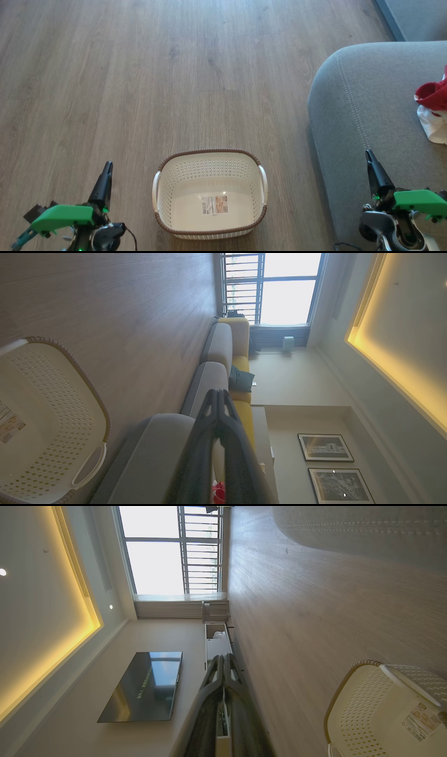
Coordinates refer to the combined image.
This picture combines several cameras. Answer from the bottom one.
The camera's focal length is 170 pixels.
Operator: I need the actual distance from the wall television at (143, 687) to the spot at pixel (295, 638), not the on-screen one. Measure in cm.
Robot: 188.5
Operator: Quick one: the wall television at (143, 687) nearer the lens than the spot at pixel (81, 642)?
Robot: Yep
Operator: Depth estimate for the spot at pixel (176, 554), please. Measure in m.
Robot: 3.358
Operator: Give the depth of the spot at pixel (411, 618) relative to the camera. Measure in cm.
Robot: 39.0
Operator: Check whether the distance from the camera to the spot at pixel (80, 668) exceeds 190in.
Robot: Nope
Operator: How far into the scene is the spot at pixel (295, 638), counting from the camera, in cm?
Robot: 94.6
